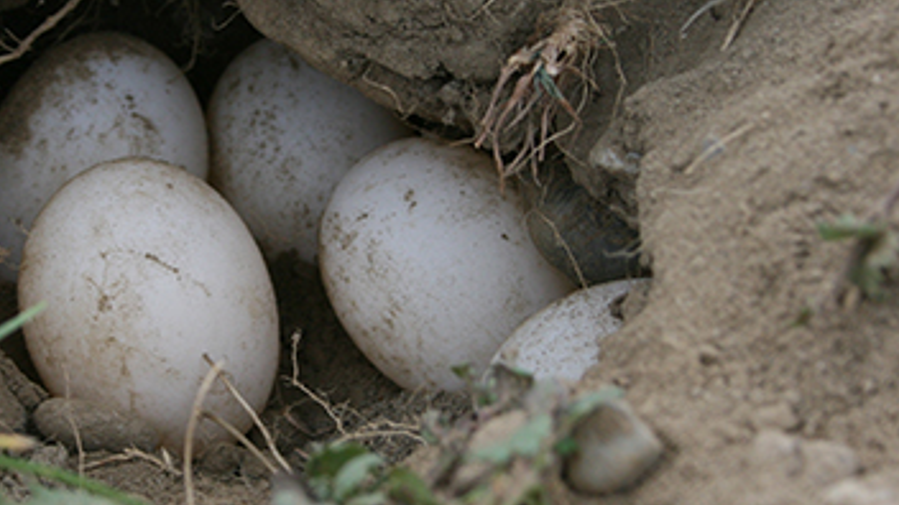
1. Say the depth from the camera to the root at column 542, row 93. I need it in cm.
19.0 centimetres or so.
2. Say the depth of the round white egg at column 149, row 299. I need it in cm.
19.5 centimetres or so.
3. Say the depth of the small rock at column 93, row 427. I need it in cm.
19.5 centimetres or so.
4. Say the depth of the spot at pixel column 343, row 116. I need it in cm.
22.7 centimetres or so.
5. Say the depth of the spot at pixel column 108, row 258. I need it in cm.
19.6 centimetres or so.
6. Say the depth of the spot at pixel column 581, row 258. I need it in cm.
19.5 centimetres or so.
